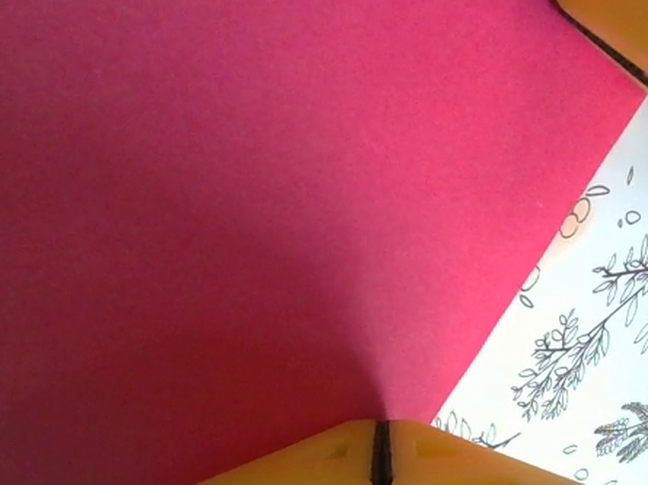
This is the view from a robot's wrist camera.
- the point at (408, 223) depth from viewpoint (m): 0.08
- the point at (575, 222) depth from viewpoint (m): 0.10
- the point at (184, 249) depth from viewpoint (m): 0.07
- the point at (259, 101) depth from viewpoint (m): 0.07
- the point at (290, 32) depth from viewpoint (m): 0.07
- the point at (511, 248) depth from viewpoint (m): 0.10
